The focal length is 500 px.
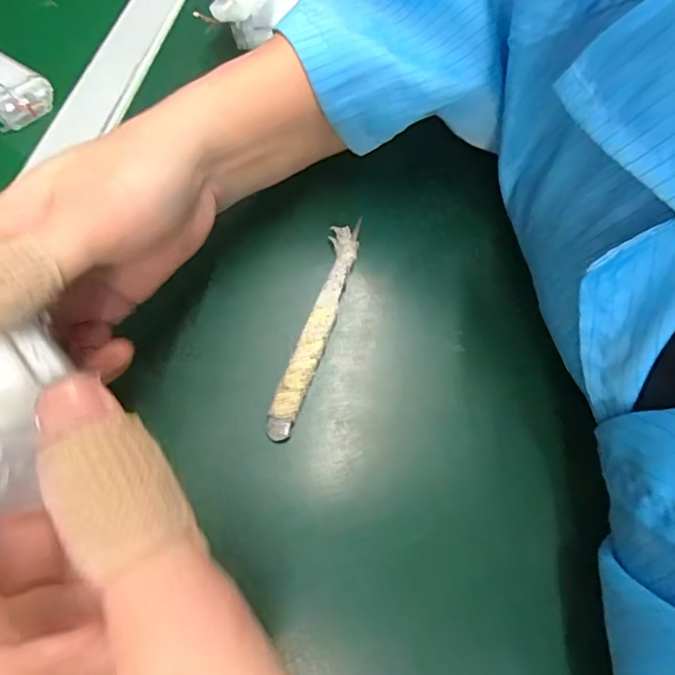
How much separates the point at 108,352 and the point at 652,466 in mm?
191

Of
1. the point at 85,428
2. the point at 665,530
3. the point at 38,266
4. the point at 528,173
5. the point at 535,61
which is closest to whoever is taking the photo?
the point at 85,428

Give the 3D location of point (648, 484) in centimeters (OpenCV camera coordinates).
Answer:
(9.9, 4.7, 17.5)

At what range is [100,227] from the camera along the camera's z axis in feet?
0.485

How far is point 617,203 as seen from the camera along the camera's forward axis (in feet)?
0.631

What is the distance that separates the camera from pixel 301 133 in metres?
0.235

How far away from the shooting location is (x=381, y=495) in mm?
341

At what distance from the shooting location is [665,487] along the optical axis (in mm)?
169

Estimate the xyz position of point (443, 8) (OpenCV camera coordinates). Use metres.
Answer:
(0.046, -0.147, 0.230)

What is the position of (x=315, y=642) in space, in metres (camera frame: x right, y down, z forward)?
(-0.014, 0.173, 0.289)

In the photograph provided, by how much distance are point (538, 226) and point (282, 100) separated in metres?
0.125

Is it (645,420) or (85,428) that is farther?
(645,420)

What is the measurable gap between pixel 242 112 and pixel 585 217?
0.463 feet

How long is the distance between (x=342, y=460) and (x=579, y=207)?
0.729 ft

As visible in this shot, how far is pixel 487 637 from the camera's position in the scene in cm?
27.1

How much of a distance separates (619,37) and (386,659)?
29.4 cm

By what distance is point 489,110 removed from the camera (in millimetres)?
251

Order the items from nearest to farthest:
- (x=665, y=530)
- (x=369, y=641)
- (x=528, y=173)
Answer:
(x=665, y=530), (x=528, y=173), (x=369, y=641)

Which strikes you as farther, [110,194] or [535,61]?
[535,61]

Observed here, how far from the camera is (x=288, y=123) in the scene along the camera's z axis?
22.5 centimetres

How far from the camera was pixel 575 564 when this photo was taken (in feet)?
0.862

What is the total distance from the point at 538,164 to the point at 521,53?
0.161ft

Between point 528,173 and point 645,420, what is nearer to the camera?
point 645,420
